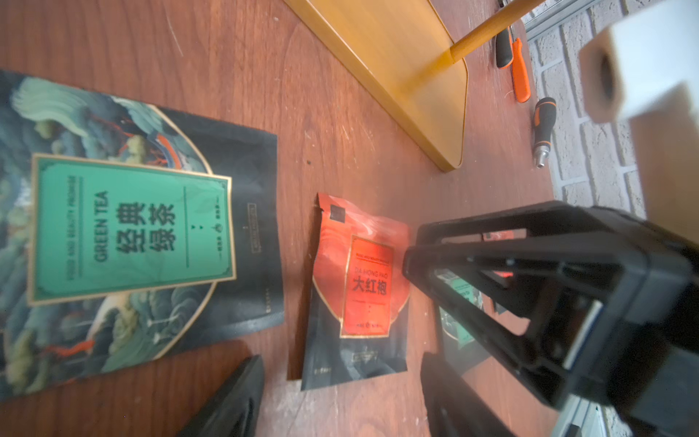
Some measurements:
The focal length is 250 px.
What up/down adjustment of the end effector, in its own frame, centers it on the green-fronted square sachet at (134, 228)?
Up by 5.2 cm

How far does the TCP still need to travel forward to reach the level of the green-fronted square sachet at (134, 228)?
0.6 cm

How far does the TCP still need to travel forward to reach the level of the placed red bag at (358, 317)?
3.6 cm

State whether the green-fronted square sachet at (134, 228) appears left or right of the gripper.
Left

